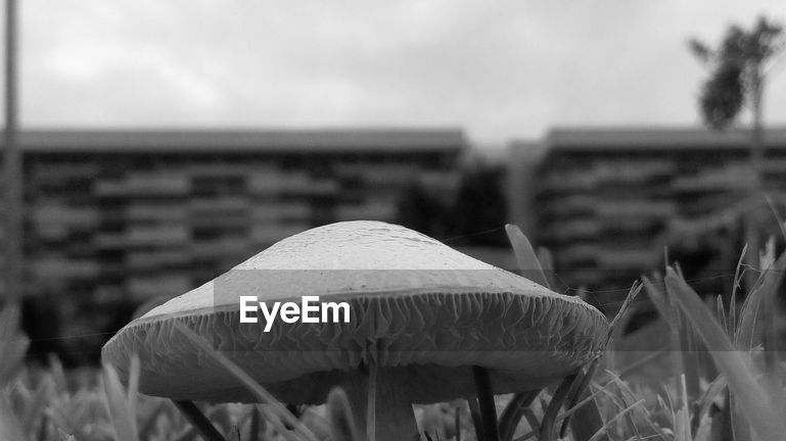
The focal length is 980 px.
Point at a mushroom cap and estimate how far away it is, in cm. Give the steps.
Position in the image: (384, 323)
Opposite edges: (101, 350), (604, 315)
Span in the image = sqrt((604 - 101)**2 + (350 - 315)**2) = 504 px
Physical span ~ 6.9 cm
Distance from the camera = focal length * physical span / span in the image = 980 * 6.9 / 504 = 13.4 cm
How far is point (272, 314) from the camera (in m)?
0.126
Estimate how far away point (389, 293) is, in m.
0.122
